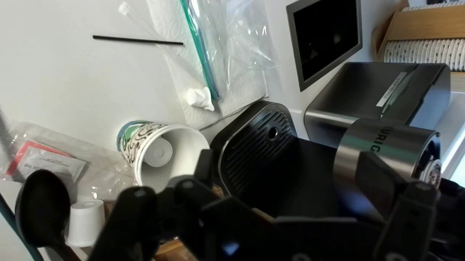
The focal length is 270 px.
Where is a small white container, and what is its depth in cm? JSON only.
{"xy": [197, 98], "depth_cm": 42.9}
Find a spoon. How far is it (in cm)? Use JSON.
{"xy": [41, 210], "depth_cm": 29.9}
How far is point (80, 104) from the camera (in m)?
0.328
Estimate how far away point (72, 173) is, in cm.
33.6
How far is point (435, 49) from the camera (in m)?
0.695
